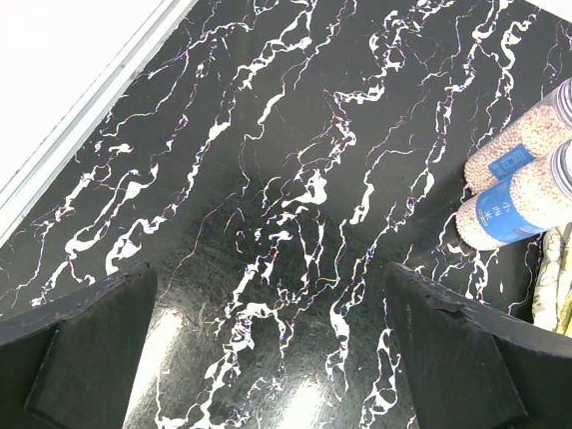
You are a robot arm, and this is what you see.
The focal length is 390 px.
Which one is closer up, point 429,342 or point 374,304?
[A] point 374,304 [B] point 429,342
=> B
Which is farther from the spot the photo was taken from, point 334,148 or point 315,303?
[A] point 315,303 [B] point 334,148
=> B
Give me the direct distance from point 374,304 to point 315,303.
[A] 267 mm [B] 59 mm [C] 126 mm
=> B
I'd like to know which is nearer the camera: point 373,405 or point 387,29.
[A] point 387,29 [B] point 373,405
=> B
Point 547,281 is how far from the camera?
[A] 393 mm [B] 775 mm
=> A
Not the pixel distance, the real one: how far is point 429,342 from point 373,405?
[A] 284 mm [B] 613 mm
=> A
Give an estimate of the distance between point 547,281 and point 334,148.
[A] 445 mm [B] 256 mm
=> B
